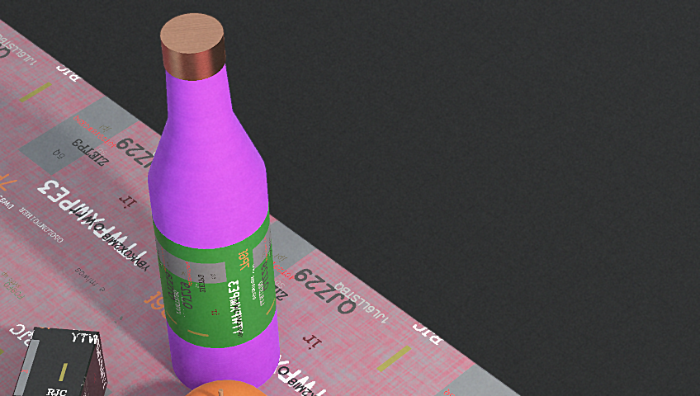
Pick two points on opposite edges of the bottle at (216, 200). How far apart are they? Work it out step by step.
Physical size ≈ 5.9 cm
Edge pixels: (151, 206), (267, 196)
Apparent size = √((267 - 151)² + (206 - 196)²) = 116 px
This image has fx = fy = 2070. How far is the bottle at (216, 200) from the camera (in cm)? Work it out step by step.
Depth = focal length · physical size / apparent size = 2070 · 5.9 / 116 = 105.3 cm
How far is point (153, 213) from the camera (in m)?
1.053
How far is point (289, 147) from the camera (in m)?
2.427
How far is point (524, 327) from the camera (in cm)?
221.2
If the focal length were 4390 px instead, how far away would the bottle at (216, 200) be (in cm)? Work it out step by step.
Depth = focal length · physical size / apparent size = 4390 · 5.9 / 116 = 223.3 cm
